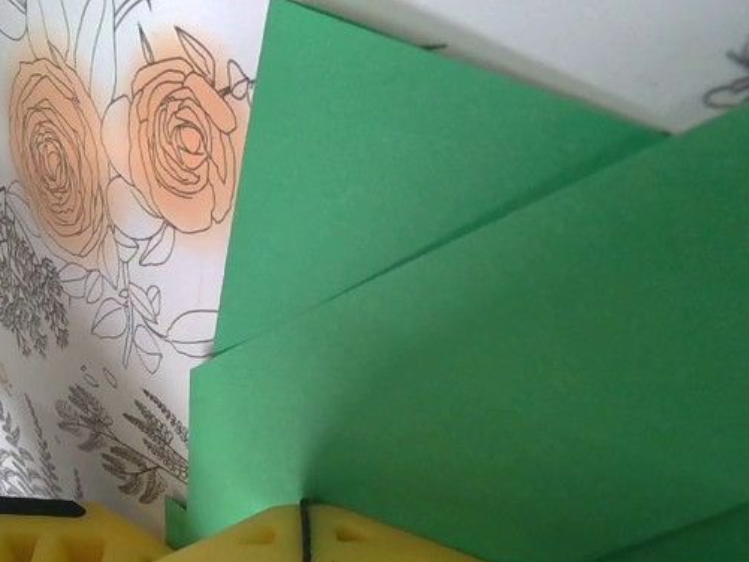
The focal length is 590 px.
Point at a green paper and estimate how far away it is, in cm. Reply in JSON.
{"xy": [387, 148], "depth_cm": 6.3}
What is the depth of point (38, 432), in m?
0.17
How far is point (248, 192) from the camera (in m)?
0.08
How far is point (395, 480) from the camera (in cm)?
7.7
